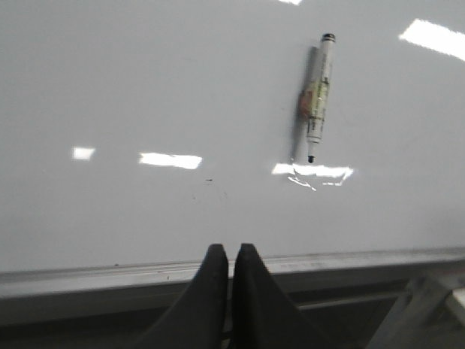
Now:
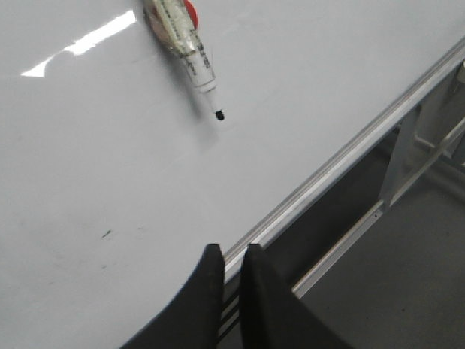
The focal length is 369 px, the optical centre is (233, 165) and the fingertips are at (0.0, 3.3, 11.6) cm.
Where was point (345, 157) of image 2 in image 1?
[358, 259]
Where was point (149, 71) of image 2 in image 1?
[286, 118]
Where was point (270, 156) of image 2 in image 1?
[315, 215]
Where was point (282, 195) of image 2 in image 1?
[307, 250]
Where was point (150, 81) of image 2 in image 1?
[283, 122]
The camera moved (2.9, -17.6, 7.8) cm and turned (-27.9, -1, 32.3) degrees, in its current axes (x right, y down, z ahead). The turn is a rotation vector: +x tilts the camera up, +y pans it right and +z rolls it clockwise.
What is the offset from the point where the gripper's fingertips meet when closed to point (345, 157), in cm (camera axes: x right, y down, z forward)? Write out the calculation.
In image 1: (358, 259)
Lens distortion: small
With the camera's turn undone = (358, 259) rotated by (27.9, 1, -32.3) degrees = (351, -3)
Parallax in y = -3 − 157 = -160 px
Pixels from centre = -3 − 165 = -168 px
Depth = (focal length × move down − pixels from centre × move ahead) / parallax = (369 × (-17.6) − (-168) × 7.8) / (-160) = (-6494.4 − (-1310.4)) / (-160) = -5184 / (-160) = 32.4 cm
Right of the camera = (x − centre x) × depth / focal length = (345 − 233) × 32.4 / 369 = 9.8 cm
Down from the camera = (y − centre y) × depth / focal length = (157 − 165) × 32.4 / 369 = -0.7 cm
Offset = (right, down, depth) − fingertips = (9.8, -0.7, 32.4) − (0.0, 3.3, 11.6) = (9.8, -4.0, 20.8) cm
Between the fingers? no
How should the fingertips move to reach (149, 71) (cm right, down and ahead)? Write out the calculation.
In image 1: (286, 118)
Lens distortion: small
With the camera's turn undone = (286, 118) rotated by (27.9, 1, -32.3) degrees = (206, -115)
Parallax in y = -115 − 71 = -186 px
Pixels from centre = -115 − 165 = -280 px
Depth = (focal length × move down − pixels from centre × move ahead) / parallax = (369 × (-17.6) − (-280) × 7.8) / (-186) = (-6494.4 − (-2184)) / (-186) = -4310.4 / (-186) = 23.2 cm
Right of the camera = (x − centre x) × depth / focal length = (149 − 233) × 23.2 / 369 = -5.3 cm
Down from the camera = (y − centre y) × depth / focal length = (71 − 165) × 23.2 / 369 = -5.9 cm
Offset = (right, down, depth) − fingertips = (-5.3, -5.9, 23.2) − (0.0, 3.3, 11.6) = (-5.3, -9.2, 11.6) cm
Between the fingers? no
